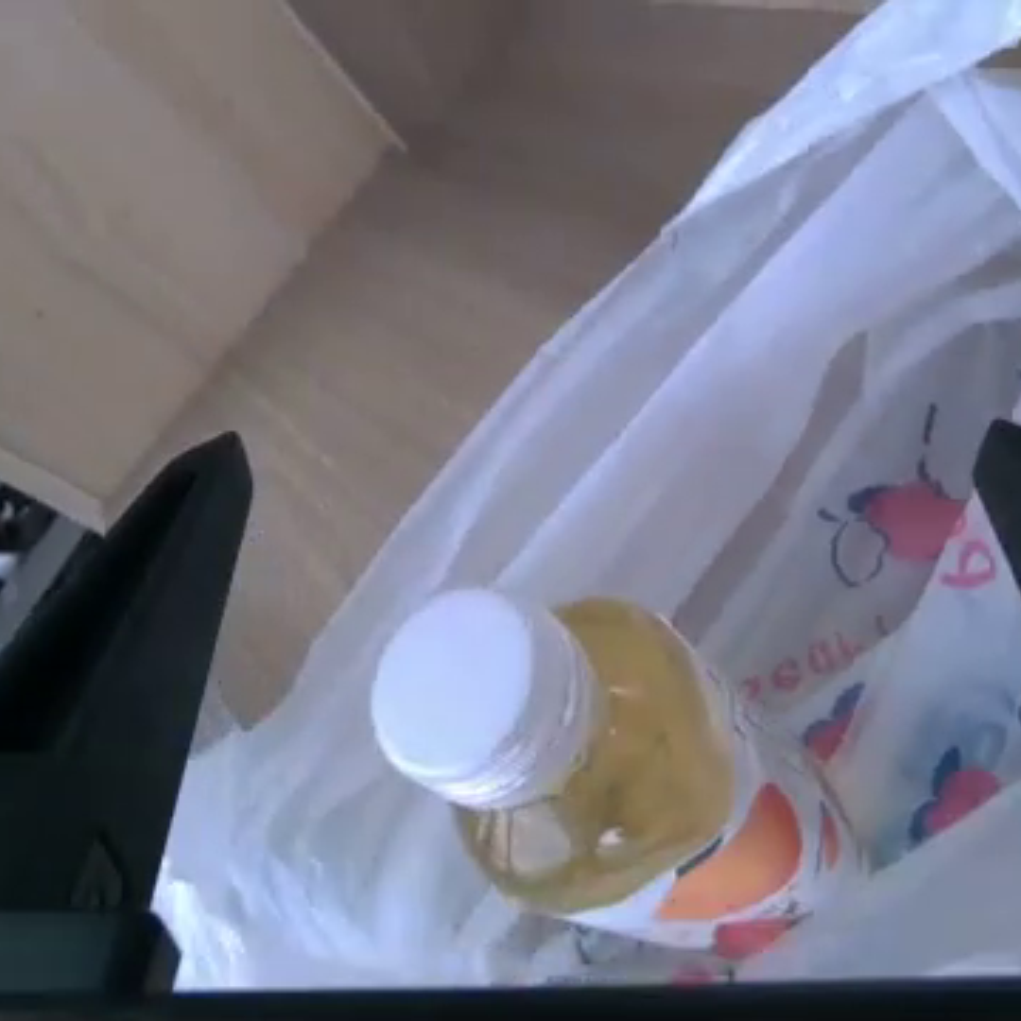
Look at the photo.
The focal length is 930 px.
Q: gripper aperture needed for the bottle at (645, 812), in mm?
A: 63 mm wide.
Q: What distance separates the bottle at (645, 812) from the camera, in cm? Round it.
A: Close to 19 cm.
